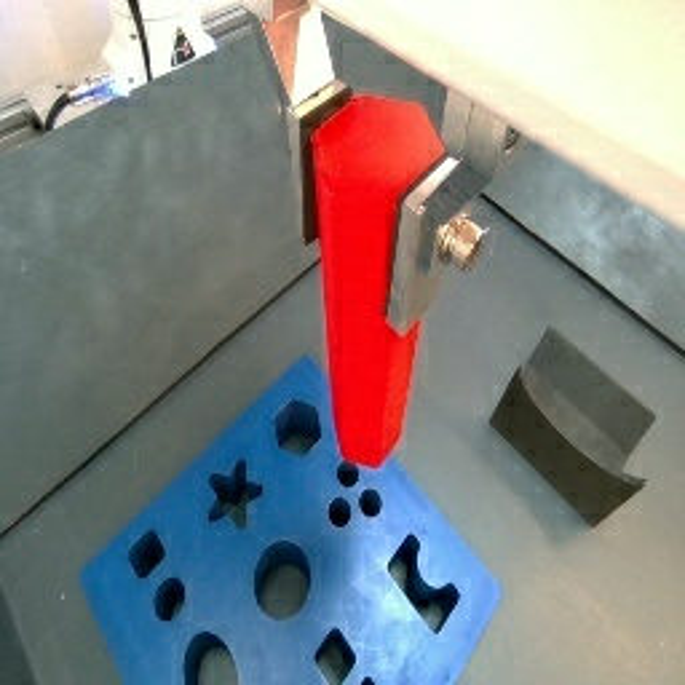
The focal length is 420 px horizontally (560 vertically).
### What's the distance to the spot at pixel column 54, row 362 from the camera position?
374 millimetres

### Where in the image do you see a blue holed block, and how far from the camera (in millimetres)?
column 373, row 571, 318 millimetres

